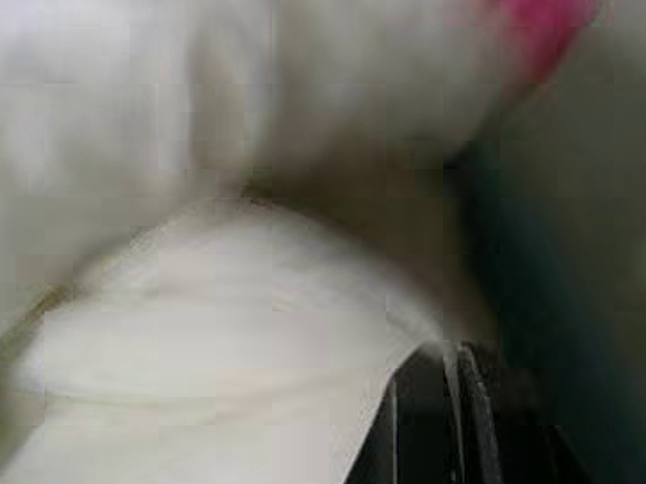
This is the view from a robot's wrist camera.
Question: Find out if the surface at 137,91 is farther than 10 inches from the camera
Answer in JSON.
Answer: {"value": false}

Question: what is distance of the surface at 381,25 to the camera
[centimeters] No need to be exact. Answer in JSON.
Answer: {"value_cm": 21}

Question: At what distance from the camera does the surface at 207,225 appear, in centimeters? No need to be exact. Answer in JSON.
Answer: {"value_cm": 18}

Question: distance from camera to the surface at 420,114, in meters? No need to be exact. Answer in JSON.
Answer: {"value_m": 0.23}

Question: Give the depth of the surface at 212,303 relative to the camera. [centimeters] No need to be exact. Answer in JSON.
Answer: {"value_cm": 16}

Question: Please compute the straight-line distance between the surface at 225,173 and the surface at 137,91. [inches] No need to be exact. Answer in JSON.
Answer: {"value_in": 1}

